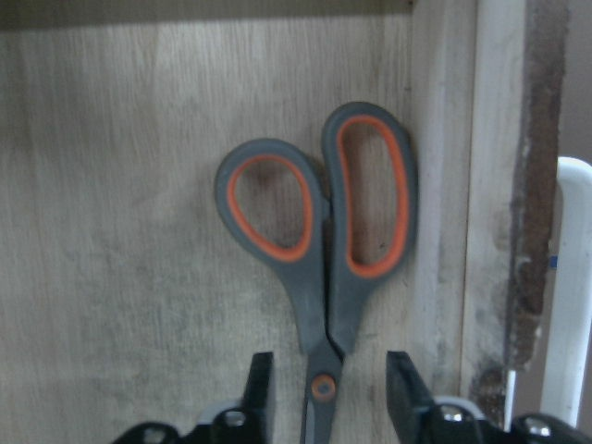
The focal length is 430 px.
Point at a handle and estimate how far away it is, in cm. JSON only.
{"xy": [354, 279], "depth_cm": 18.2}
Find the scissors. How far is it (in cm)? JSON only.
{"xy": [327, 314], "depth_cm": 18.5}
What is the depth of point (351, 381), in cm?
19.8
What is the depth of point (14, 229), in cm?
17.9
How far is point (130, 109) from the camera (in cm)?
17.0
